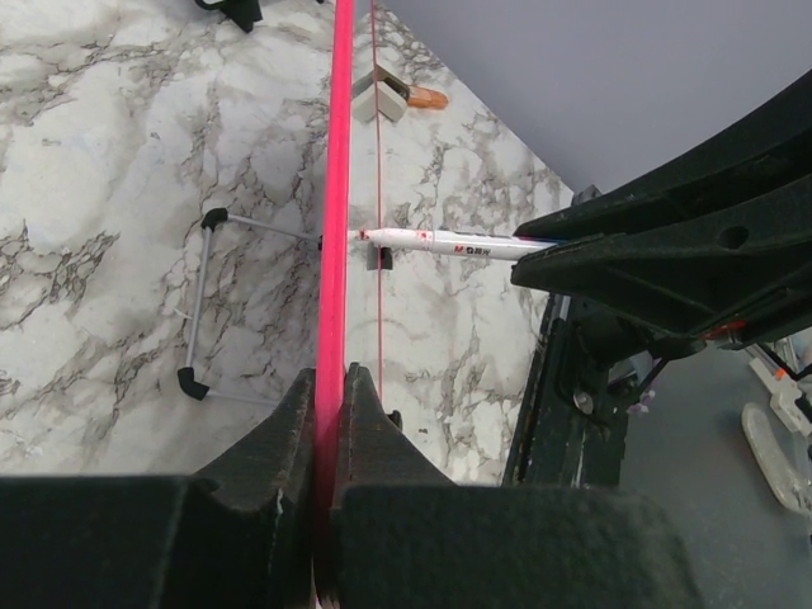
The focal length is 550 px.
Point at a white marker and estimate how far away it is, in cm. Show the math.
Location: (443, 241)
Edges: (359, 234), (537, 251)
Span in the image = √((537 − 359)² + (251 − 234)²) = 179 px
True span ≈ 7.5 cm
Distance = focal length × true span ÷ span in the image = 550 × 7.5 ÷ 179 = 23.0 cm
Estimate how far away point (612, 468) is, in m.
0.580
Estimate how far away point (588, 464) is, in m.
0.562
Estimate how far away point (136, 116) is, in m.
0.439
